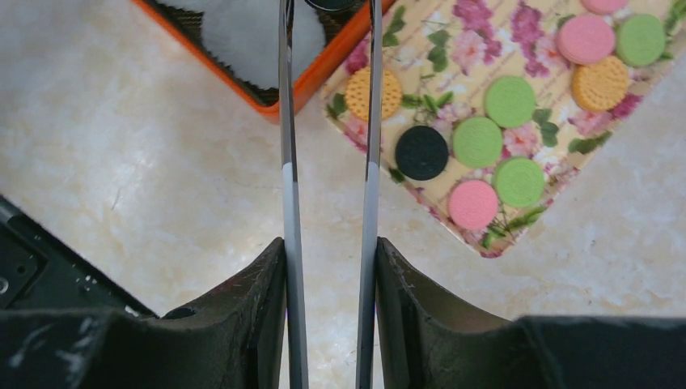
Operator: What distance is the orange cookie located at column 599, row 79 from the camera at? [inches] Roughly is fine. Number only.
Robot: 12
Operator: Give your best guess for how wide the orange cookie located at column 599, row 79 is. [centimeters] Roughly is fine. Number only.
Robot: 5
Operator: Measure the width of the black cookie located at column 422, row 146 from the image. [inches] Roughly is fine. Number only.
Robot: 2
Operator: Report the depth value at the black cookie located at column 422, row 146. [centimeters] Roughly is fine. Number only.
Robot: 30
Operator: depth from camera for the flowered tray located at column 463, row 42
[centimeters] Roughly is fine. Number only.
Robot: 30
